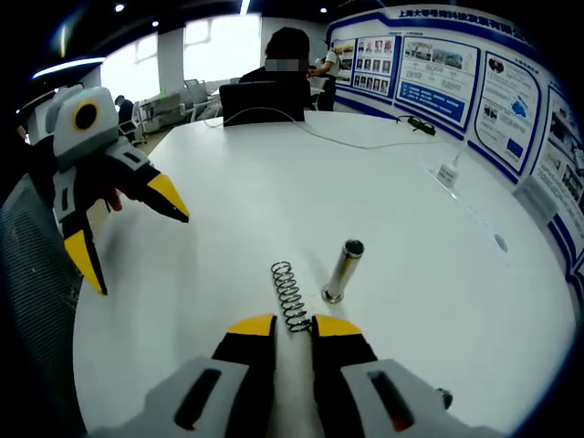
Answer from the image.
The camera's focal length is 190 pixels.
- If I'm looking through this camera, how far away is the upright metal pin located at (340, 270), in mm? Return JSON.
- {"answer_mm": 107}
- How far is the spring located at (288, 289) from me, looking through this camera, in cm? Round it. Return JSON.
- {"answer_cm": 14}
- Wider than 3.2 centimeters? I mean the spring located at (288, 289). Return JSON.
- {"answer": false}
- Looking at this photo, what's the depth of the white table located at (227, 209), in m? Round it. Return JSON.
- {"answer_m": 0.20}
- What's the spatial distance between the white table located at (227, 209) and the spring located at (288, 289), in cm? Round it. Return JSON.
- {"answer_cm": 11}
